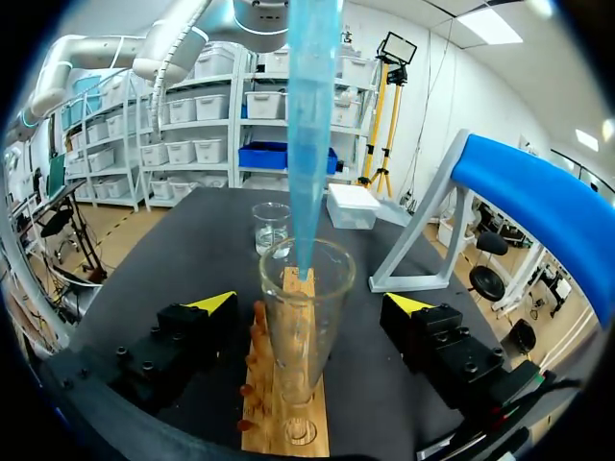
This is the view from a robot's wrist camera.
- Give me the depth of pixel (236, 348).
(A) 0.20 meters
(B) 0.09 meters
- A
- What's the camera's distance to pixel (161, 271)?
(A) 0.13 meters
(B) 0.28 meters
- B
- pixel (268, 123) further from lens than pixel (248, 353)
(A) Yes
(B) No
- A
